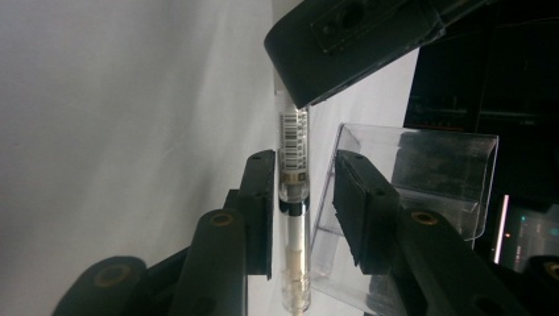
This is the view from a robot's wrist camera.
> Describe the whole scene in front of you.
My dark gripper fingers are on either side of a slim, clear tube with a printed label, which lies or stands over a pale surface. A dark, blocky part reaches in from the top and covers part of the tube. To the right there is a clear plastic container, with a black area beyond it.
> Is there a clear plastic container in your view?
Yes, there is a clear plastic container on the right.
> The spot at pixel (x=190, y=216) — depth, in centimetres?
11 centimetres
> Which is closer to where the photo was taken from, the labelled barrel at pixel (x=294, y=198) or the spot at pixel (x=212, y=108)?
the labelled barrel at pixel (x=294, y=198)
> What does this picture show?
It shows dark gripper fingers around a slender, transparent, syringe-like object, with a pale surface and a clear container nearby.
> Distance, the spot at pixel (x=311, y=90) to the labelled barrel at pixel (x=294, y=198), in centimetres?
4 centimetres
